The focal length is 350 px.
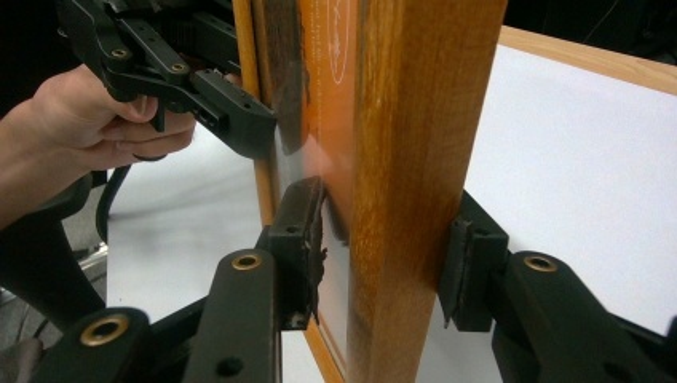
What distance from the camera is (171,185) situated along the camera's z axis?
376 mm

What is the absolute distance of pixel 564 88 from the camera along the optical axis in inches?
13.93

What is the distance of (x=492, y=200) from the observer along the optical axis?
0.880 ft

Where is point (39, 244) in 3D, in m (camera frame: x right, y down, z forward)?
(-0.334, 0.059, 0.386)

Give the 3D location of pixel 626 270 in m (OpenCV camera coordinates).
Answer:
(0.174, 0.047, 0.207)

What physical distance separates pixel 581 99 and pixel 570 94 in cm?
1.3

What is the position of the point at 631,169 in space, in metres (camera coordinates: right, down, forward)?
(0.222, -0.017, 0.259)

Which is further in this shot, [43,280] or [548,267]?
[43,280]

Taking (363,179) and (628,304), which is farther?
(628,304)

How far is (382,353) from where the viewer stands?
0.092 metres

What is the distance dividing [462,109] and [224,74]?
164mm

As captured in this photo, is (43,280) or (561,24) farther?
(561,24)

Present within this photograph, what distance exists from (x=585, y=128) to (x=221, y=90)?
31.3 cm

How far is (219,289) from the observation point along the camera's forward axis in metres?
0.063

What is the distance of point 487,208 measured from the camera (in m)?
0.263

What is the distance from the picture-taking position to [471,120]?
6.8 cm

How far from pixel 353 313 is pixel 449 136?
51 millimetres

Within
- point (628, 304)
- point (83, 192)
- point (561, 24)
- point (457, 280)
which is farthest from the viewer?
point (561, 24)

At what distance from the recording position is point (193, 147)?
42.4cm

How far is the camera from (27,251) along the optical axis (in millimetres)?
380

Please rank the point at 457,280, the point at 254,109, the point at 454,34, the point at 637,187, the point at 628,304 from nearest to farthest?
the point at 454,34 → the point at 457,280 → the point at 254,109 → the point at 628,304 → the point at 637,187

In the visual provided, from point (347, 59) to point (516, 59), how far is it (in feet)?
1.391

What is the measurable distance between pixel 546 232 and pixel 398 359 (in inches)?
7.49
